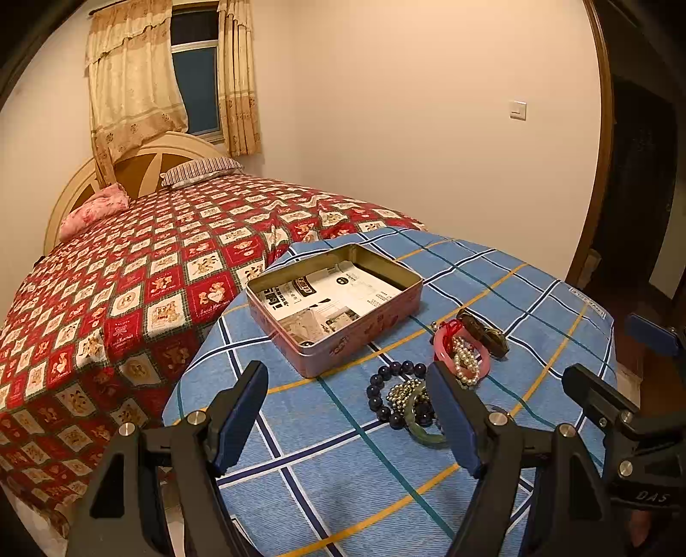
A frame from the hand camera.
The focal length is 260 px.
I need to know which is nearer the camera, point (x=319, y=342) or the red patterned bedspread @ (x=129, y=300). point (x=319, y=342)
